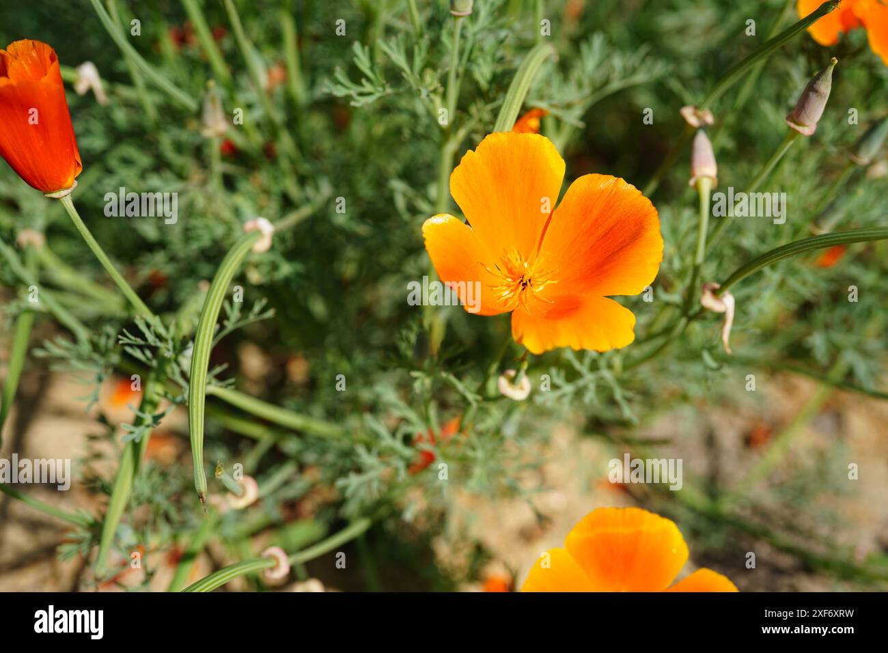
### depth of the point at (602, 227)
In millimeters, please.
244 mm

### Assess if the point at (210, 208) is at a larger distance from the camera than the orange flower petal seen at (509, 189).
Yes

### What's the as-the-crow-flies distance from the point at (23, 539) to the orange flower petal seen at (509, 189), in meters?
0.214 m

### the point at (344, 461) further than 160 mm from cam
Yes

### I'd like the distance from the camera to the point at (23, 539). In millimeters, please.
350 mm

